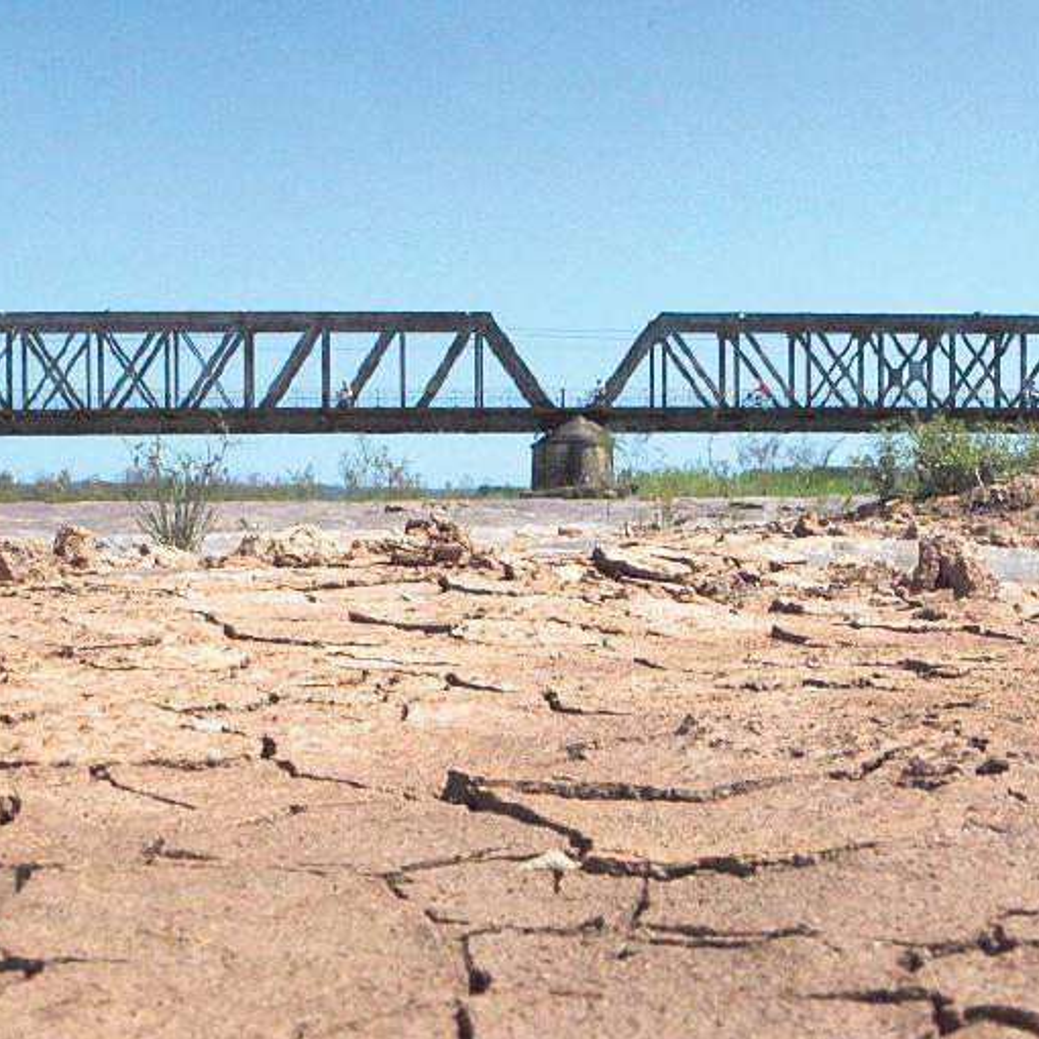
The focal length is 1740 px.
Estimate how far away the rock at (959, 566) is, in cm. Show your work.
Edges: (909, 582), (998, 582)
Physical size ≈ 31.6 cm
Size in the image = 998 − 909 = 89 px
Depth = focal length × physical size / size in the image = 1740 × 31.6 / 89 = 617.8 cm
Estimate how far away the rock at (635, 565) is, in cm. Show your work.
Edges: (589, 557), (691, 577)
Physical size ≈ 38.1 cm
Size in the image = √((691 − 589)² + (577 − 557)²) = 104 px
Depth = focal length × physical size / size in the image = 1740 × 38.1 / 104 = 637.4 cm
